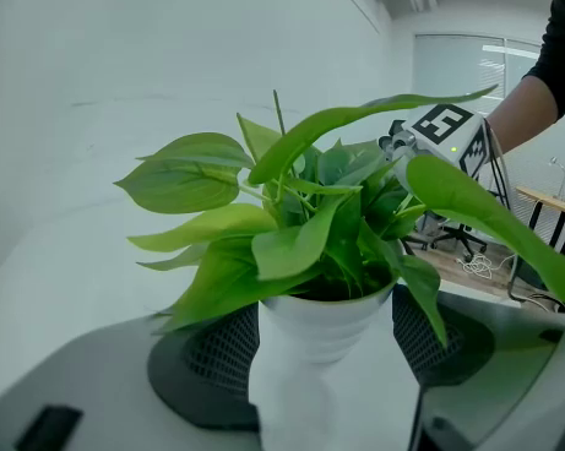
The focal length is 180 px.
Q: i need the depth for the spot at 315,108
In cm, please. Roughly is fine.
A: 96 centimetres
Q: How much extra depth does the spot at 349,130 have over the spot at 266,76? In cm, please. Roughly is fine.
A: 56 centimetres
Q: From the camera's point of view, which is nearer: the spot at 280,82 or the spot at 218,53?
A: the spot at 218,53
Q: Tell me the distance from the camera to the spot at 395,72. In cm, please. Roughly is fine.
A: 144 centimetres
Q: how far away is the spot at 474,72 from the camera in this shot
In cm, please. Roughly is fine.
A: 86 centimetres
